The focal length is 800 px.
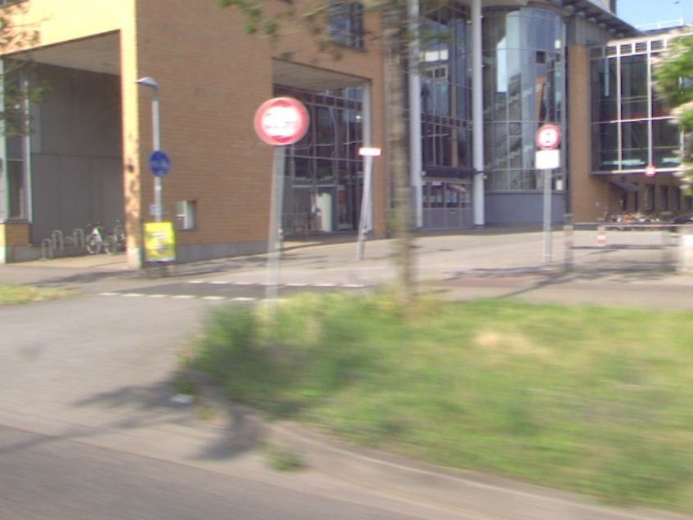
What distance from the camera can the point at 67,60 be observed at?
27.5 meters

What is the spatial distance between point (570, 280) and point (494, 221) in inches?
1274

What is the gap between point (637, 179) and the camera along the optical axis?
57741 mm

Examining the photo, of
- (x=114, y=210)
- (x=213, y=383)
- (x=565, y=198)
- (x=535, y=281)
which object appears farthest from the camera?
(x=565, y=198)

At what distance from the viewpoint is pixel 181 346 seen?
9648mm

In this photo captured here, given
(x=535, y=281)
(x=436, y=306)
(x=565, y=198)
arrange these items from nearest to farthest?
(x=436, y=306) < (x=535, y=281) < (x=565, y=198)

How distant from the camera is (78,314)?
522 inches

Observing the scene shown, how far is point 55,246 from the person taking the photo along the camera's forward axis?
94.4 feet

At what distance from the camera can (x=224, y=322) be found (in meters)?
9.24

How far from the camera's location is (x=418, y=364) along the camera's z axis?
7.38m

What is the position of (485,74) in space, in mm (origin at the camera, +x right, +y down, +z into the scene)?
(8540, -10930, 48439)

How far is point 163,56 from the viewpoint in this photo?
2379 centimetres

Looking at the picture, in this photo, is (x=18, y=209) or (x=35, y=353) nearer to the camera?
(x=35, y=353)

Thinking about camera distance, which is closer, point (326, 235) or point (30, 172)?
point (30, 172)

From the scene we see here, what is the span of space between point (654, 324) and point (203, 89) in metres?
18.9

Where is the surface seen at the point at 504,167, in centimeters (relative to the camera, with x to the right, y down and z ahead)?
(963, -539, 4776)

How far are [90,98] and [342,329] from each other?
23.8 meters

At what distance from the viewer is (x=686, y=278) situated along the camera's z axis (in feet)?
44.5

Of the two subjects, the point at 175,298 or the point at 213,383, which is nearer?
the point at 213,383

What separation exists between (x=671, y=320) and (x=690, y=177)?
1231 centimetres

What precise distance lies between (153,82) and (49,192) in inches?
295

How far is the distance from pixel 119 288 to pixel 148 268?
6.20 meters

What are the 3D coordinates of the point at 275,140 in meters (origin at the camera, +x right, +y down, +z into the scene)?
(-0.89, -1.50, 10.54)
